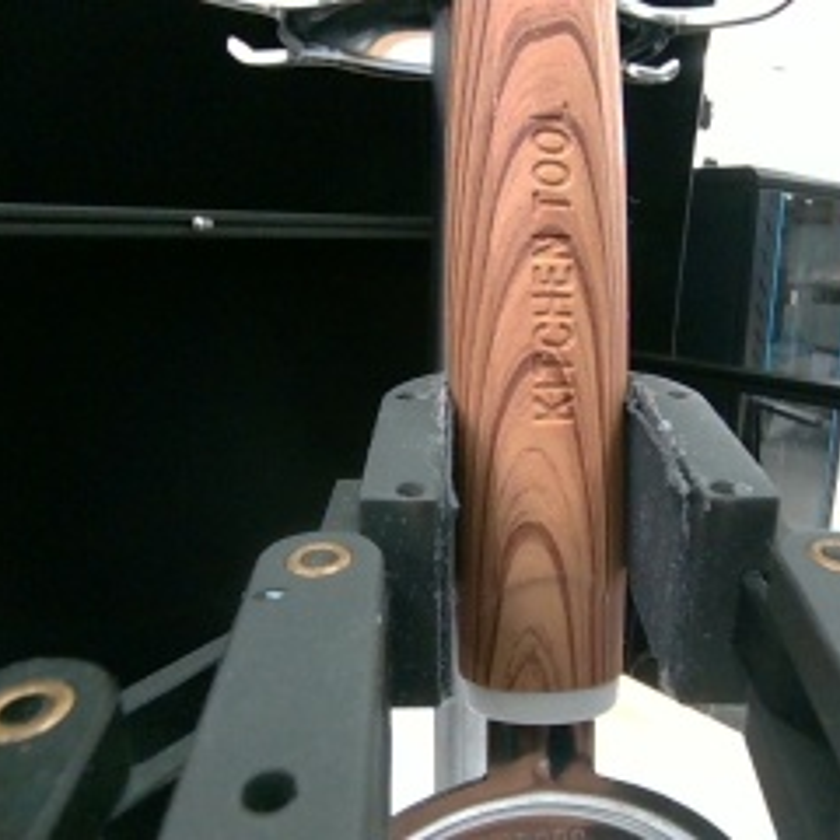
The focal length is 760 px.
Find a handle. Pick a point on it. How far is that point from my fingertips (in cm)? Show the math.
Where the fingertips would meet: pixel (552, 463), depth: about 11.2 cm
Handle: pixel (537, 187), depth: about 9.4 cm
Ahead = object depth - fingertip depth = 9.4 - 11.2 = -1.8 cm
Right of the fingertips: about -0.3 cm
Down from the fingertips: about -3.5 cm
Straight-line distance = sqrt(ahead^2 + right^2 + down^2) = sqrt((-1.8)^2 + (-0.3)^2 + (-3.5)^2) = 3.9 cm
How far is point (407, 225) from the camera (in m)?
1.315
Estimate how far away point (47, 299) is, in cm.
100.3
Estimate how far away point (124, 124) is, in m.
1.015
